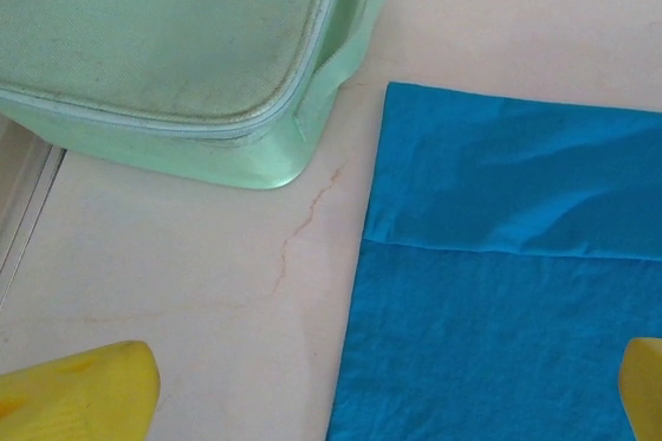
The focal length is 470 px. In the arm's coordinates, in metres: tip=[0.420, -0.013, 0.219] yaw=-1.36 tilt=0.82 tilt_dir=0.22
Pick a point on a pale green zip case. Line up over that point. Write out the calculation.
Pale green zip case: pixel (185, 41)
Going straight down, the gripper lands at: (393, 369)
Offset right in the image ≈ -0.111 m
Offset up in the image ≈ 0.172 m
Image right, in the arm's axes = (cos(yaw), sin(yaw)) = (cos(-1.36), sin(-1.36)) = (0.209, -0.978)
Image up, in the arm's axes = (-sin(yaw), cos(yaw)) = (0.978, 0.209)
Move = offset right · image right + offset up · image up = -0.111 · (0.209, -0.978) + 0.172 · (0.978, 0.209) = (0.145, 0.145) m
New position = tip + move = (0.420, -0.013) + (0.145, 0.145) = (0.565, 0.132) m
Distance to move = √(0.145² + 0.145²) = 0.205 m
Lined up before the move (within 0.02 m)? 0.205 ≥ 0.02, so no
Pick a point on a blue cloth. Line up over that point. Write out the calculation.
Blue cloth: pixel (539, 234)
Going straight down, the gripper lands at: (393, 369)
Offset right in the image ≈ 0.096 m
Offset up in the image ≈ 0.080 m
Image right, in the arm's axes = (cos(yaw), sin(yaw)) = (cos(-1.36), sin(-1.36)) = (0.209, -0.978)
Image up, in the arm's axes = (-sin(yaw), cos(yaw)) = (0.978, 0.209)
Move = offset right · image right + offset up · image up = 0.096 · (0.209, -0.978) + 0.080 · (0.978, 0.209) = (0.098, -0.077) m
New position = tip + move = (0.420, -0.013) + (0.098, -0.077) = (0.518, -0.090) m
Distance to move = √(0.098² + (-0.077)²) = 0.125 m
Lined up before the move (within 0.02 m)? 0.125 ≥ 0.02, so no
